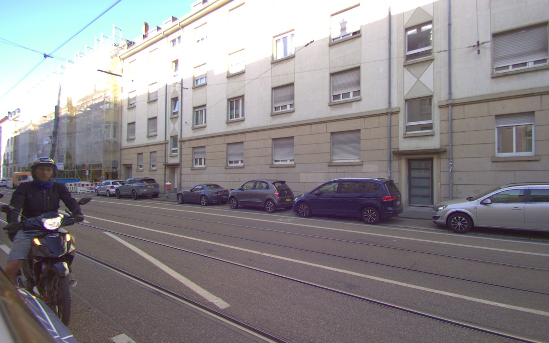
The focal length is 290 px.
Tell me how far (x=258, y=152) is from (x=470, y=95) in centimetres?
1159

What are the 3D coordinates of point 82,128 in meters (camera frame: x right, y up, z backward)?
(-21.80, 4.75, -33.18)

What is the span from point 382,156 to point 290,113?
20.0 feet

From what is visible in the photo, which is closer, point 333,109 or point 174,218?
point 174,218

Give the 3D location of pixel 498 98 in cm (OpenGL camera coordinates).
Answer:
(895, 274, -1116)

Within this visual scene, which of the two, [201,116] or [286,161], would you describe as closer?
[286,161]

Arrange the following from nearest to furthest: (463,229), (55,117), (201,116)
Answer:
(463,229)
(201,116)
(55,117)

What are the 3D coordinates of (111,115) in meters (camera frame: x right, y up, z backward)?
(-16.91, 5.78, -30.49)

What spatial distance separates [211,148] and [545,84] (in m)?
18.5

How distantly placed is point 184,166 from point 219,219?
47.1ft

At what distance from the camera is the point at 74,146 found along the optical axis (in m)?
40.0

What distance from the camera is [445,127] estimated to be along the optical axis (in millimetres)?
12297

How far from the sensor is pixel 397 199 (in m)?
10.2

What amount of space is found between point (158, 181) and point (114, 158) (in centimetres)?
819

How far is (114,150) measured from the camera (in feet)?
103

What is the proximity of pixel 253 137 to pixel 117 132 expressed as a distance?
19.6 m

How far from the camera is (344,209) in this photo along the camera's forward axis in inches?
425

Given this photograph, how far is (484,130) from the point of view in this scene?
11457 millimetres

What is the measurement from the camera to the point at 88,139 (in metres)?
32.3

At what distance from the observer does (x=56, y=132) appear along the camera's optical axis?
38.4m

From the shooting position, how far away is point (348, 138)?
1524 cm

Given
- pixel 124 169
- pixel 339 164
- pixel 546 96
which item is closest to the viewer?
pixel 546 96

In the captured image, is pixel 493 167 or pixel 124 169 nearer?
pixel 493 167
